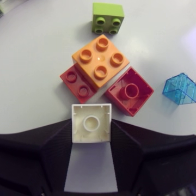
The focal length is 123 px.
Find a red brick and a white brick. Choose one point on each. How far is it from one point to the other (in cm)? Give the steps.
Red brick: at (75, 84), depth ≈ 10.3 cm
White brick: at (91, 124), depth ≈ 9.6 cm
Offset in the image plane ≈ 3.5 cm
Depth offset = 10.3 − 9.6 = 0.7 cm
Distance = √(offset in the image plane² + depth offset²) = √(3.5² + 0.7²) = 3.6 cm
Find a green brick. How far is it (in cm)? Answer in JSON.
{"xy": [107, 18], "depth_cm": 10.8}
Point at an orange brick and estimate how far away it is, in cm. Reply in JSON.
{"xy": [101, 58], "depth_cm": 8.7}
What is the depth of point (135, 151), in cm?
4.6
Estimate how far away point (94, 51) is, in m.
0.088
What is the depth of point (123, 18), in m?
0.107
